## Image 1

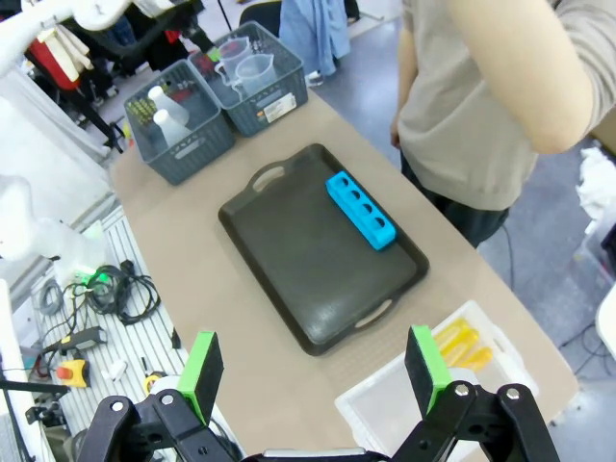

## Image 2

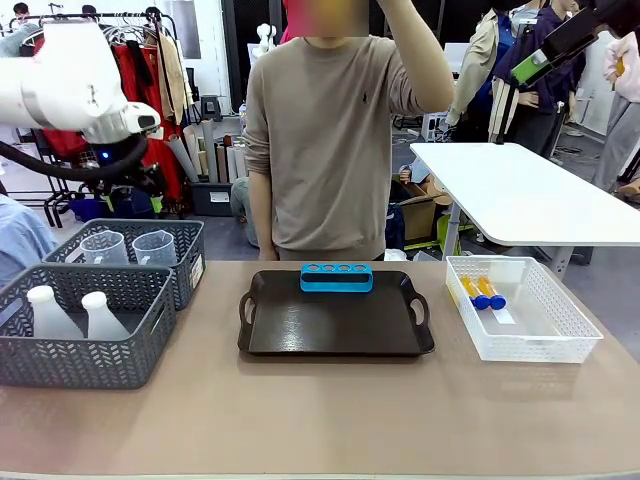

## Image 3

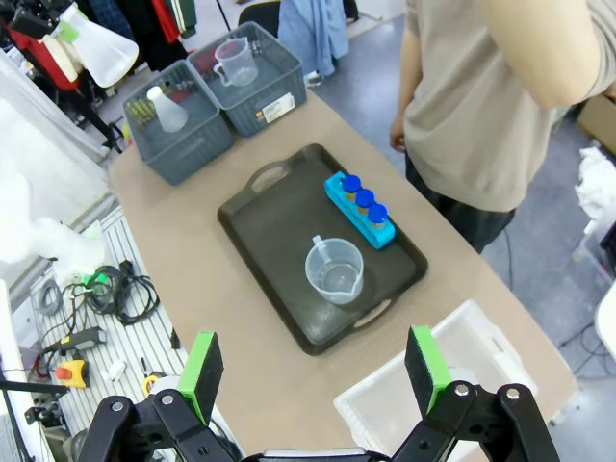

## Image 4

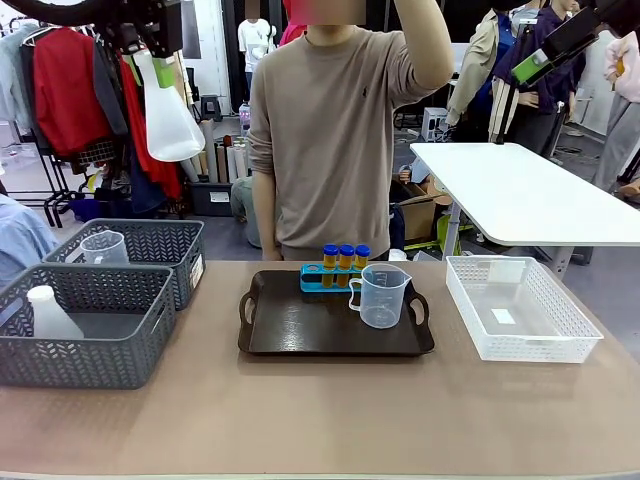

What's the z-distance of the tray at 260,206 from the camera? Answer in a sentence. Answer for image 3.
The range from the camera to the tray at 260,206 is 77.4 cm.
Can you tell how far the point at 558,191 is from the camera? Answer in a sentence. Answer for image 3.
As far as I can tell, the point at 558,191 is 156.7 cm from the camera.
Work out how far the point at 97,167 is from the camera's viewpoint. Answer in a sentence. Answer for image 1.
The distance from the camera to the point at 97,167 is 201.0 cm.
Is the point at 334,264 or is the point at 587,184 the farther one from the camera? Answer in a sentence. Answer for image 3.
Comparing the point at 587,184 and the point at 334,264, the more distant object is the point at 587,184.
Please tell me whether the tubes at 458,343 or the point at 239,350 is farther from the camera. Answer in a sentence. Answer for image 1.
From the camera's viewpoint, the farther of the tubes at 458,343 and the point at 239,350 is the point at 239,350.
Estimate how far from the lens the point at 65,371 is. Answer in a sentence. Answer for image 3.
Seen from the camera, the point at 65,371 lies at a depth of 77.2 cm.
